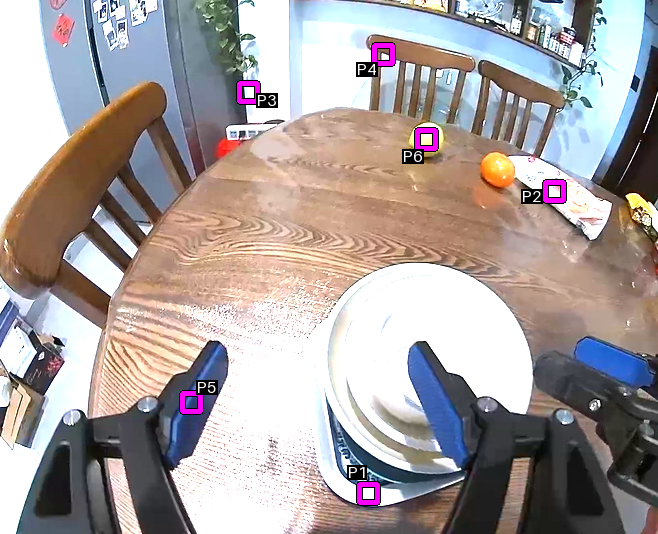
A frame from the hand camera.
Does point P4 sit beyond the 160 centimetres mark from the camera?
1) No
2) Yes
1
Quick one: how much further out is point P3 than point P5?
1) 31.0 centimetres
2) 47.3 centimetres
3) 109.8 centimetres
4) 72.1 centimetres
3
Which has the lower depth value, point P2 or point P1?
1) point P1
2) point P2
1
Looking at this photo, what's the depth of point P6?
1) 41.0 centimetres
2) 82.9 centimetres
1
